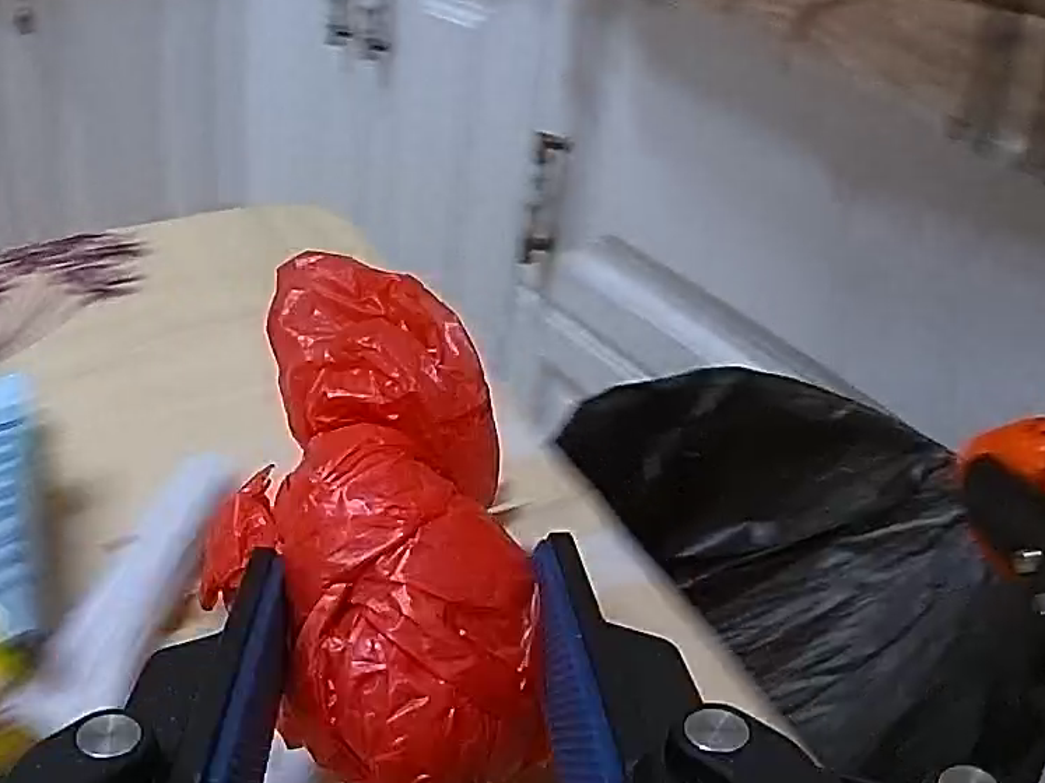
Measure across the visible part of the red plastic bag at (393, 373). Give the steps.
Real size ≈ 3.9 cm
Edge pixels: (267, 332), (490, 405)
Size in pixels = sqrt((490 - 267)^2 + (405 - 332)^2) = 235 px
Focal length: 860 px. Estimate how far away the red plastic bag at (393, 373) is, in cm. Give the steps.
Depth = focal length * real size / size in pixels = 860 * 3.9 / 235 = 14.3 cm
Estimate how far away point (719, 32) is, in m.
0.524
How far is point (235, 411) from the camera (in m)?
0.282
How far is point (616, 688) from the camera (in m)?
0.087
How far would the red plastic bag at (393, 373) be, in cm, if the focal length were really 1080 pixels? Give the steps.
Depth = focal length * real size / size in pixels = 1080 * 3.9 / 235 = 17.9 cm
